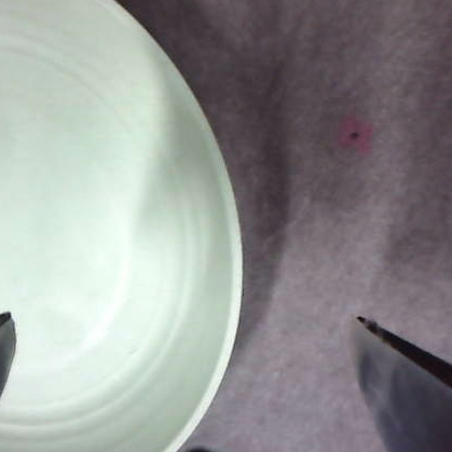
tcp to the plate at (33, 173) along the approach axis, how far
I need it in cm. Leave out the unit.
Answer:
6.7
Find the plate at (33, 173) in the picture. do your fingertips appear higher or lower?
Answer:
lower
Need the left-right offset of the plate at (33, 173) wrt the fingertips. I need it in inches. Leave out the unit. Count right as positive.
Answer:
-2.4
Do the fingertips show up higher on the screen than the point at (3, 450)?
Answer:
yes
